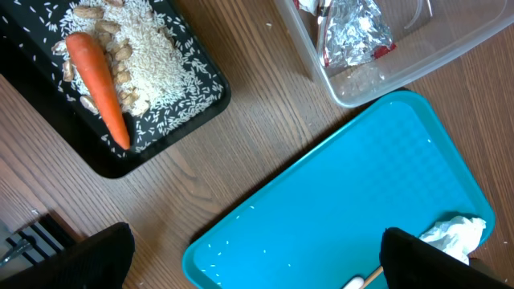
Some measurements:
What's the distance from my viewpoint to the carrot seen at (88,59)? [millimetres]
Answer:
Depth: 263 millimetres.
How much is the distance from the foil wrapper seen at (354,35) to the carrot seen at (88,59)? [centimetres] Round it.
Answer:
It's about 28 centimetres.
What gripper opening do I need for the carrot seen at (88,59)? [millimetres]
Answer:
Close to 26 millimetres.
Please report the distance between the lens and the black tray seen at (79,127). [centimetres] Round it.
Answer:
The camera is 31 centimetres from the black tray seen at (79,127).
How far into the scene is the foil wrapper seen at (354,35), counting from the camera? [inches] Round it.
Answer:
11 inches or so.
